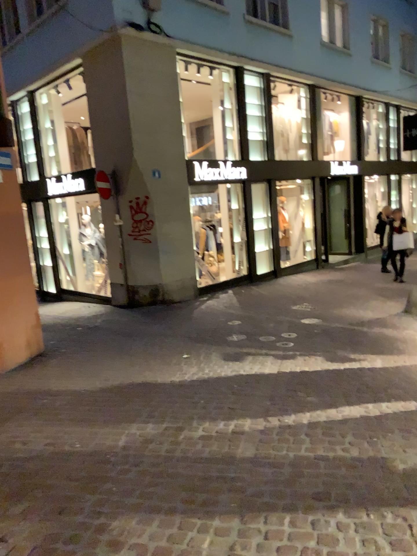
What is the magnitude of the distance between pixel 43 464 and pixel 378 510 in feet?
6.67

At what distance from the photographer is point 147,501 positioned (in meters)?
2.50

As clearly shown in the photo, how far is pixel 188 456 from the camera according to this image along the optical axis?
2971 millimetres

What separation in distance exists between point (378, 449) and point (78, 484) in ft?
6.02

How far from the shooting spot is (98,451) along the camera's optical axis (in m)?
3.11

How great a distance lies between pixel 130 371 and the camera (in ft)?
15.8

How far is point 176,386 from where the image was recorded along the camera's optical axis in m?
4.31

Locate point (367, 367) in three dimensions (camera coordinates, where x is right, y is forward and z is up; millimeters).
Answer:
(1552, 4469, -926)

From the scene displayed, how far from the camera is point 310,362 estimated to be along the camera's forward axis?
15.5 ft

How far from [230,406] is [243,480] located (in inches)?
44.1

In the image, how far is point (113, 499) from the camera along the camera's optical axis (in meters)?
2.54

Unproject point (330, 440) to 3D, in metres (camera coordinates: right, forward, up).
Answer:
(0.81, 3.02, -1.11)

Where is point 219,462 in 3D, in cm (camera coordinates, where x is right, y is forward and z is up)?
(7, 286, -119)

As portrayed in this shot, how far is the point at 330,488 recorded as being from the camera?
2492mm

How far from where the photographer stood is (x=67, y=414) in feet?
12.4
